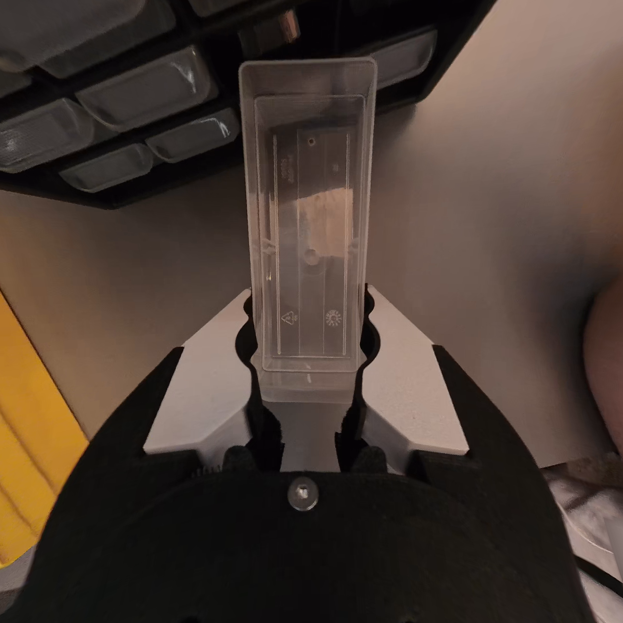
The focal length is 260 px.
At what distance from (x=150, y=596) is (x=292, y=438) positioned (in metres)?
0.247

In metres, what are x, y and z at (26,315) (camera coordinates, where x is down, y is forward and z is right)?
(0.003, 0.245, -0.267)

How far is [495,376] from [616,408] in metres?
0.088

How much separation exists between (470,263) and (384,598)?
242 mm

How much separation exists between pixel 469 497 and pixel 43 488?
0.328 meters

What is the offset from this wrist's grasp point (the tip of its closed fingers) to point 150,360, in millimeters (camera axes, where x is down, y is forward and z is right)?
(62, 101, -155)

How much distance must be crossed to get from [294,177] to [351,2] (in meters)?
0.076

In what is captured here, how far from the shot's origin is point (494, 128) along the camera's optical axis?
0.203 metres

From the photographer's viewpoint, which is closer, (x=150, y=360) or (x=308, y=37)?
(x=308, y=37)

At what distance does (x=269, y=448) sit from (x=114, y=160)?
0.844ft

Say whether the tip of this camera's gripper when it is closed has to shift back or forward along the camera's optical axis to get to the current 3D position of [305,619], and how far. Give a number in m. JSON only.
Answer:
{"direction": "back", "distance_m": 0.116}

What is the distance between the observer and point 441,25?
0.446 feet

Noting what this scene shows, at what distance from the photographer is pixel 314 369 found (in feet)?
0.482

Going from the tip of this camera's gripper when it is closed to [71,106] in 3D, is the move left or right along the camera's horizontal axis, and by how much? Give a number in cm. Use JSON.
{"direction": "left", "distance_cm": 10.4}

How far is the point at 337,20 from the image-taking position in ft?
0.384

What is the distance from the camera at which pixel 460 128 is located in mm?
203

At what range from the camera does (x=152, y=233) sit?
0.226 meters

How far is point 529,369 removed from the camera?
9.76 inches

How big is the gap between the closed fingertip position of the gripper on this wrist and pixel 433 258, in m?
0.133

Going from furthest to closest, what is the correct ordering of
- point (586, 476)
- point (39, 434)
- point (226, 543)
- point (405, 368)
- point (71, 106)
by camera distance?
point (586, 476), point (39, 434), point (71, 106), point (405, 368), point (226, 543)

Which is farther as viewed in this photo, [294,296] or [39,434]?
[39,434]

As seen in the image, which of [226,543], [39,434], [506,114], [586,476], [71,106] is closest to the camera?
[226,543]

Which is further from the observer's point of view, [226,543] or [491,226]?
[491,226]

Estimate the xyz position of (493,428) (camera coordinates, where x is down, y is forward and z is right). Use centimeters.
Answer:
(2.9, 6.5, 4.5)

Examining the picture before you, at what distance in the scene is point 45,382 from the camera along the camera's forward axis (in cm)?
25.0

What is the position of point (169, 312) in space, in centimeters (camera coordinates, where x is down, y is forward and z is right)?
(0.1, 24.2, -13.2)

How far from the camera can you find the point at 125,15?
77 mm
